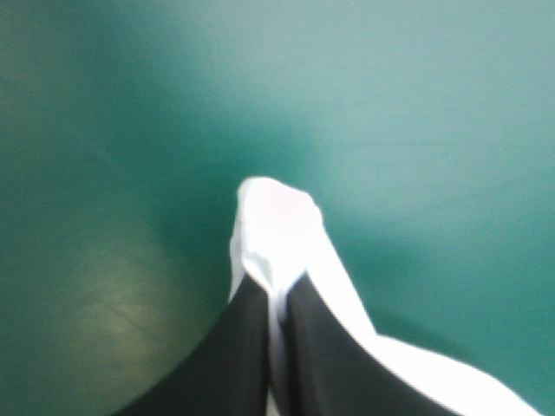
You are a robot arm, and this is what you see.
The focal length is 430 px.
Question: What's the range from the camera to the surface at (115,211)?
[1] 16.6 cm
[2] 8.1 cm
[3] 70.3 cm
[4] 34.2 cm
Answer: 1

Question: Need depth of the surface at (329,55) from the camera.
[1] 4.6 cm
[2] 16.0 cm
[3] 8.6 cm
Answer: 2

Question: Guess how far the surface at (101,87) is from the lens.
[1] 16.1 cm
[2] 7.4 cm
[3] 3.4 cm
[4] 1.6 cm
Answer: 1

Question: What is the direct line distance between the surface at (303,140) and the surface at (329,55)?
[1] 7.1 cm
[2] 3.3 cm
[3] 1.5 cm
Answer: 2

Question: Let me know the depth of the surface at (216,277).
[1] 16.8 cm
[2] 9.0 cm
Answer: 1

